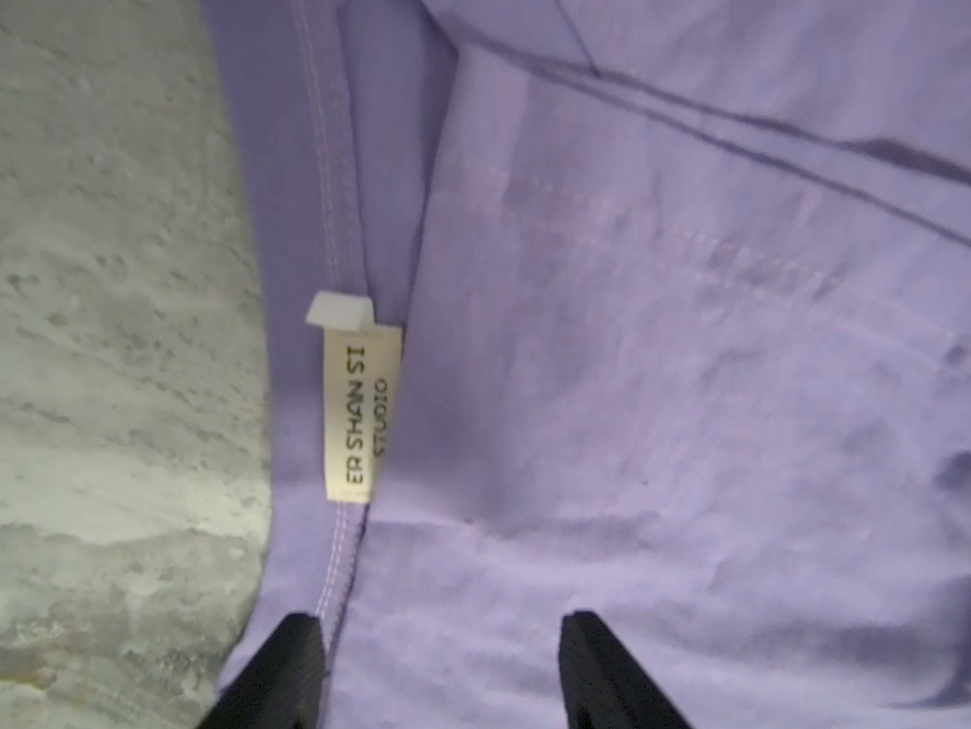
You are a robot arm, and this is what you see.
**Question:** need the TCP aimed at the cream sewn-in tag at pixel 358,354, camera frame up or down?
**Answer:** Up.

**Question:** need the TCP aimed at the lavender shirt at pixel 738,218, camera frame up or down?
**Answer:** Up.

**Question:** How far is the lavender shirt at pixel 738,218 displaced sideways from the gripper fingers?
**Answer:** Right: 0.053 m.

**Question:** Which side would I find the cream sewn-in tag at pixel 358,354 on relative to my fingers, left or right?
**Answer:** Left.

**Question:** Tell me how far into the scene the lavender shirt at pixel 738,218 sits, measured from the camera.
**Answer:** 0.087 m.

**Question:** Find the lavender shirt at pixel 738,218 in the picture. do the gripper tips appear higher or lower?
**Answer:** Lower.

